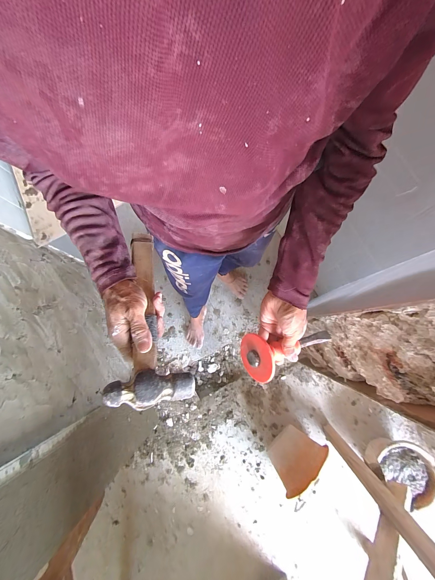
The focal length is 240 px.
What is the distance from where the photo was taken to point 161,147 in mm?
208

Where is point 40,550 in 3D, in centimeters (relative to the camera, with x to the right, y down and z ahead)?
(-34.1, 50.2, 45.4)

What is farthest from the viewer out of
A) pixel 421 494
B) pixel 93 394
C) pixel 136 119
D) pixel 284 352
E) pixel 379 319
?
pixel 421 494

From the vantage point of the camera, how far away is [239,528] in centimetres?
106.4

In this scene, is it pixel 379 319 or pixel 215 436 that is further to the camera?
pixel 215 436

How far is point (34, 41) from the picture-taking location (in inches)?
5.44

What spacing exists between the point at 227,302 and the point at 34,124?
1.11m

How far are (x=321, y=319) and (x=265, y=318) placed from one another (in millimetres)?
155

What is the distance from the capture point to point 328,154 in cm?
29.7

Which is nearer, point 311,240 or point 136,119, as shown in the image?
point 136,119

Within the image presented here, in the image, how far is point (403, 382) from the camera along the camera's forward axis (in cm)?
31.9

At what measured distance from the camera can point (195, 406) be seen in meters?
1.15

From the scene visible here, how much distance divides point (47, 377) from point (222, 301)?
802 millimetres

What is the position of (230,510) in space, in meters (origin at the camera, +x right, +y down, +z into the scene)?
(0.059, 1.004, 1.072)

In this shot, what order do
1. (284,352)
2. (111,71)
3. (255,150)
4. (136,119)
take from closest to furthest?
1. (111,71)
2. (136,119)
3. (255,150)
4. (284,352)

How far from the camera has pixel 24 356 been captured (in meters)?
0.66

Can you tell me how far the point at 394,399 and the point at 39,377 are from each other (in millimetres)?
835

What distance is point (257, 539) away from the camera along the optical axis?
3.466 feet

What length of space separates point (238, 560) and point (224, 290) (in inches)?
47.68

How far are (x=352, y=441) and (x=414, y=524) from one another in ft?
1.80

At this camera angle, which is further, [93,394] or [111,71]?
[93,394]

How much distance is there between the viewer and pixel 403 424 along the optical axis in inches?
44.97

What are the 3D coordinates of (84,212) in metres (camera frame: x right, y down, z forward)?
(-0.189, -0.111, 0.336)
